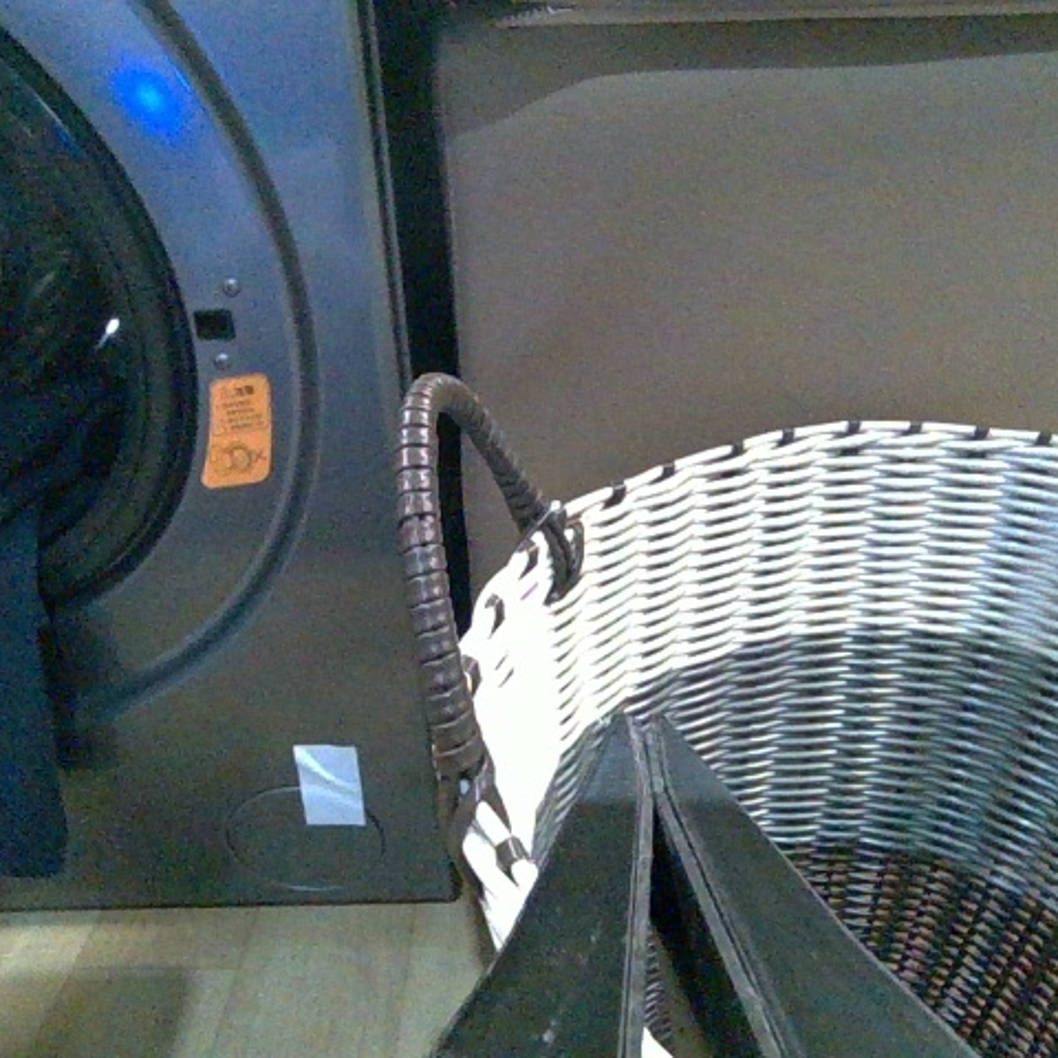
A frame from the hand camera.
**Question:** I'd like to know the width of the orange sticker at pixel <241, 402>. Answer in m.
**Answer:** 0.035 m

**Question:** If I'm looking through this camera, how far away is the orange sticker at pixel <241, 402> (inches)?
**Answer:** 18.3 in

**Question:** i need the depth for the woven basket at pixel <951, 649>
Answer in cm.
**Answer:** 50.7 cm

